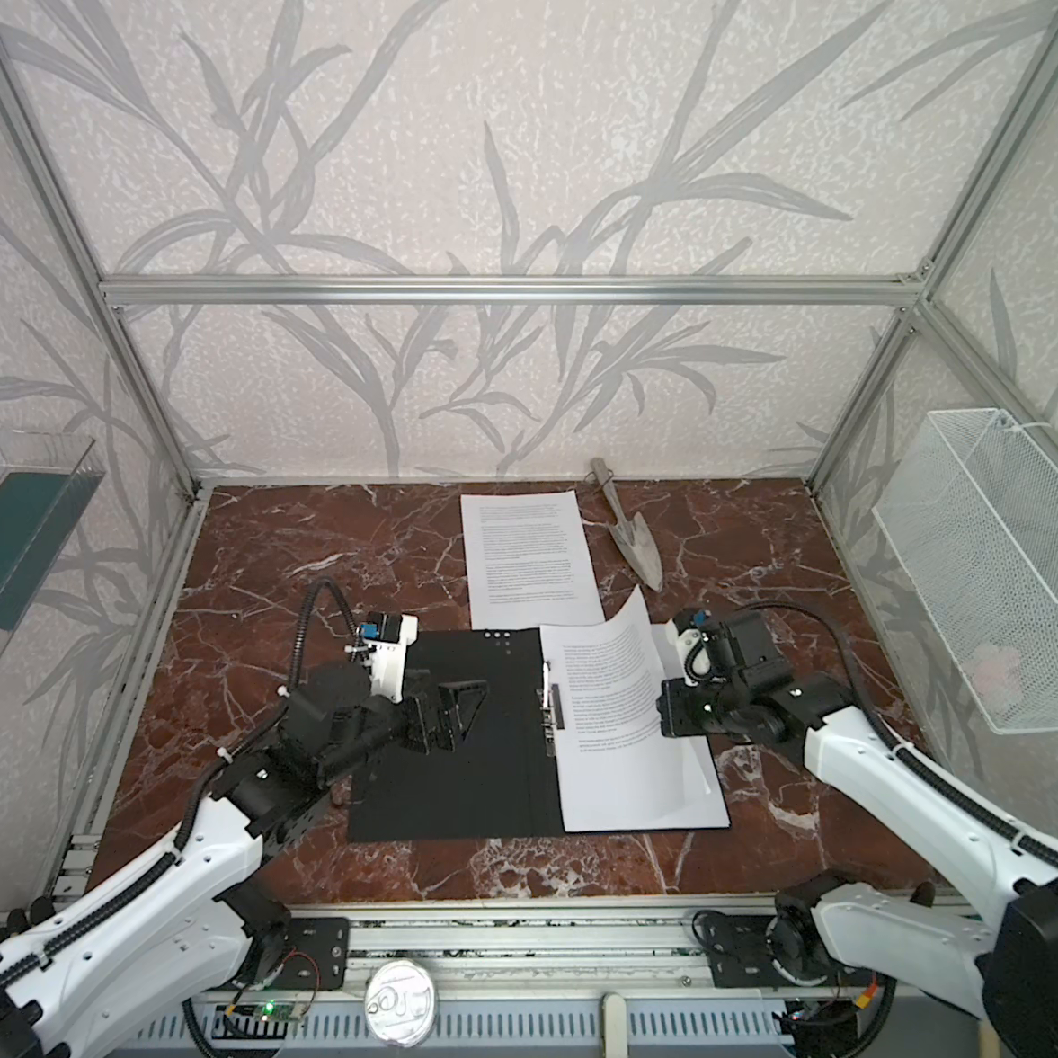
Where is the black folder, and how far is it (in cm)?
(500, 777), 88.3 cm
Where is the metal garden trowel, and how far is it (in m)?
(628, 531), 1.161 m
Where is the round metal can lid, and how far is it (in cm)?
(400, 1000), 68.1 cm
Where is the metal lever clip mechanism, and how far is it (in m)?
(551, 715), 0.928 m
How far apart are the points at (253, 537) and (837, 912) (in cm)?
97.6
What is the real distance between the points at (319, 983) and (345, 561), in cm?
60.6
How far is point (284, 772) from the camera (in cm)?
59.5
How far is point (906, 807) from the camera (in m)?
0.501
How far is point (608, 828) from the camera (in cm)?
83.5
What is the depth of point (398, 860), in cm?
82.2
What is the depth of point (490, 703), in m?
0.732
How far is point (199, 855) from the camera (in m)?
0.515
